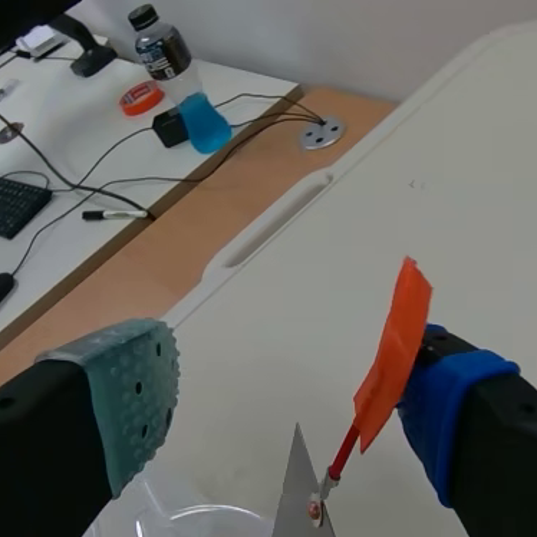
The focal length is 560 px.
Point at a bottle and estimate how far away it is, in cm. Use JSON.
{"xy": [161, 46], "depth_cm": 77.2}
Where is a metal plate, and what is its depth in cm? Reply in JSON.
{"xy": [318, 135], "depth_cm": 84.0}
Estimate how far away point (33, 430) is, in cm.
9.4
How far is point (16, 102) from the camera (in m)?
1.332
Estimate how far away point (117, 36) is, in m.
1.360
